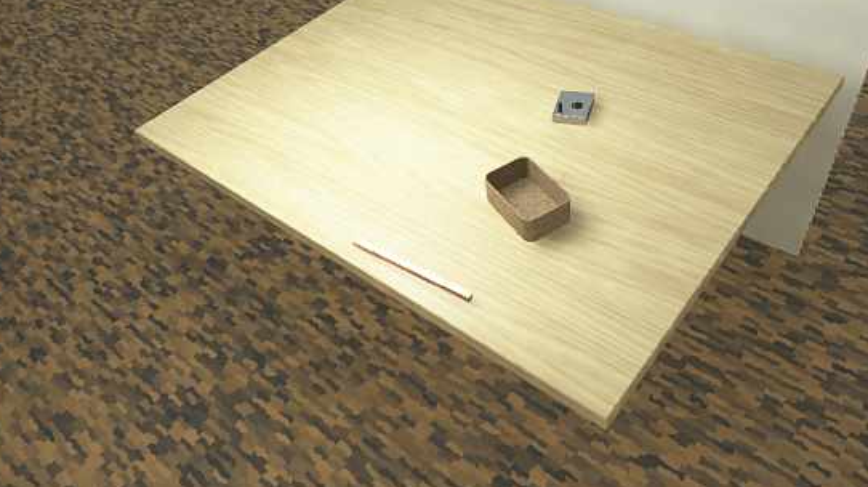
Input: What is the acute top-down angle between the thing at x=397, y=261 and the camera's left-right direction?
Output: 37 deg
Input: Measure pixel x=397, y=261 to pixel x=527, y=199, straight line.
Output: 24 cm
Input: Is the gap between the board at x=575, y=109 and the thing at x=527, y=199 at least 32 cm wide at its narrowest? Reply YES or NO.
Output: NO
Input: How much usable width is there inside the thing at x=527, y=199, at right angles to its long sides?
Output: 8 cm
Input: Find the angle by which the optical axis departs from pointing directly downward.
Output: 43 deg
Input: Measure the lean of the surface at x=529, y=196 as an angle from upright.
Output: 90 deg
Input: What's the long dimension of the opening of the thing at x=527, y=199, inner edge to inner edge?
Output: 13 cm
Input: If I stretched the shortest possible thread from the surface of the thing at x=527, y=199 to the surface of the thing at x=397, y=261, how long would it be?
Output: 13 cm
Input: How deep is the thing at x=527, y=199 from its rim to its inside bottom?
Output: 5 cm
